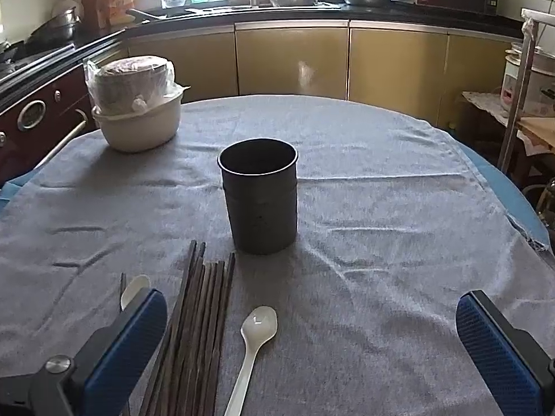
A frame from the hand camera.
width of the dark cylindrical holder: 0.074 m
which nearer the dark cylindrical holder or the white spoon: the white spoon
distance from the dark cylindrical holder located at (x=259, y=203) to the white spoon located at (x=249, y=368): 0.156 m
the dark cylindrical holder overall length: 0.128 m
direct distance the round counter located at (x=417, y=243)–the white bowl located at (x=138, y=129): 0.481 m
